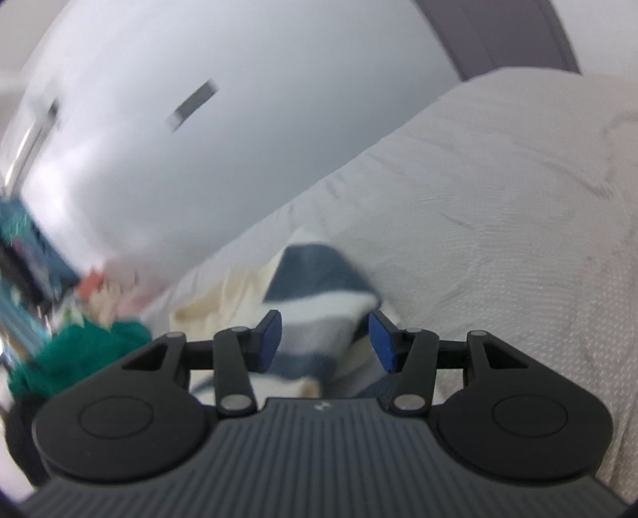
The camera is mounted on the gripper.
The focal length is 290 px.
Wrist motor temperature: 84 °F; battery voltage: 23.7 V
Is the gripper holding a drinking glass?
No, it isn't.
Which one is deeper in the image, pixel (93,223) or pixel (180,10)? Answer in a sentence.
Of pixel (180,10) and pixel (93,223), the one farther from the camera is pixel (93,223).
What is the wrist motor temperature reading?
84 °F
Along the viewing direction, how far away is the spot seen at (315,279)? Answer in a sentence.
The spot seen at (315,279) is at a depth of 0.307 m.
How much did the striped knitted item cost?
The photo doesn't show its price, so I can't tell.
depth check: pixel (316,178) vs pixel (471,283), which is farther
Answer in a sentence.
Of pixel (316,178) and pixel (471,283), the camera is farther from pixel (316,178).
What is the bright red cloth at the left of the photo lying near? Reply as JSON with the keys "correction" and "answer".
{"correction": "The cloth at the left is green, not red.", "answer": "It is near a dark item and a pile of other colourful things."}
